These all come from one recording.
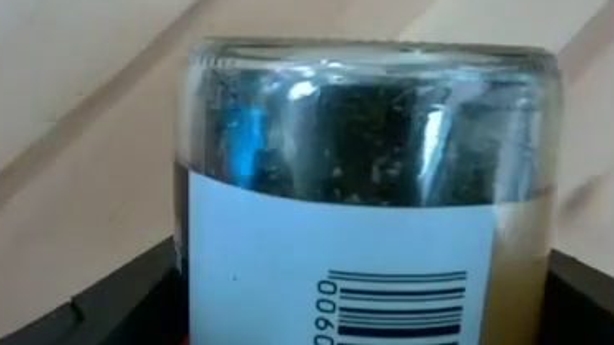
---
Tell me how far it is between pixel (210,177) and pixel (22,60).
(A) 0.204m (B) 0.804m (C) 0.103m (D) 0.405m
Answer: (C) 0.103m
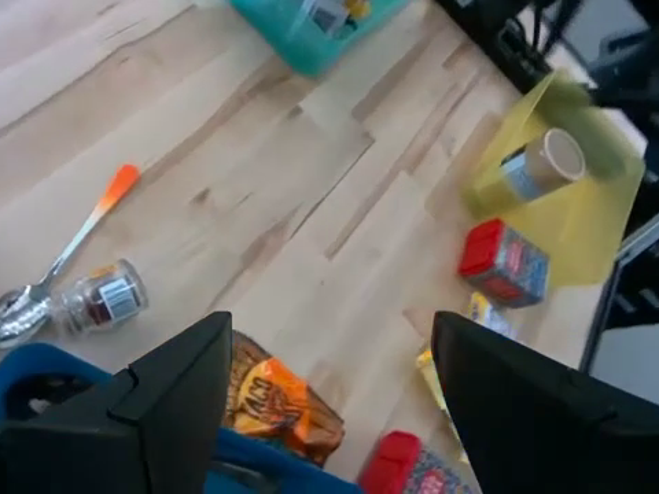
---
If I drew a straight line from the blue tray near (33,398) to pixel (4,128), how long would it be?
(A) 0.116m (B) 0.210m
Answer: (B) 0.210m
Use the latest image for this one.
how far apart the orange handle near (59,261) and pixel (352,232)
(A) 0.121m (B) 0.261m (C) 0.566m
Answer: (B) 0.261m
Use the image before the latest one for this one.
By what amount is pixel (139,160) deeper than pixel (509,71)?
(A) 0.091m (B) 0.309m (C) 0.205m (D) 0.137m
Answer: (A) 0.091m
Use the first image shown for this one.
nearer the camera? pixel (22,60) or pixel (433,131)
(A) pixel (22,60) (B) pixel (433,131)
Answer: (B) pixel (433,131)
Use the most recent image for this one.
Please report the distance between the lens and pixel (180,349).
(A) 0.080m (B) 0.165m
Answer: (A) 0.080m
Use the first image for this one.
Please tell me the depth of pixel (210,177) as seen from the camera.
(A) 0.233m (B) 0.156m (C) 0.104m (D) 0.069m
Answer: (D) 0.069m
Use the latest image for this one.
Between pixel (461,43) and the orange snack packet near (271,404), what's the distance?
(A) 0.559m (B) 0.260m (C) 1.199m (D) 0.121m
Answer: (A) 0.559m
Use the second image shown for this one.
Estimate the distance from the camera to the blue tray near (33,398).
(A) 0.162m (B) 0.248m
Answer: (B) 0.248m
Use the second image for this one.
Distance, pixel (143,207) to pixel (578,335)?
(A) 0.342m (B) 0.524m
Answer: (B) 0.524m
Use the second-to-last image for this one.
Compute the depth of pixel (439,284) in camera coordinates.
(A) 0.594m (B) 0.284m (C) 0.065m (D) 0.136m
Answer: (C) 0.065m
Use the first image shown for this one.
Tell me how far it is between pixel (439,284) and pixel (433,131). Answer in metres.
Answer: 0.019m
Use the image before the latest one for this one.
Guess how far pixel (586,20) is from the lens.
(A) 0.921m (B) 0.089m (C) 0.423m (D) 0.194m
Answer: (D) 0.194m
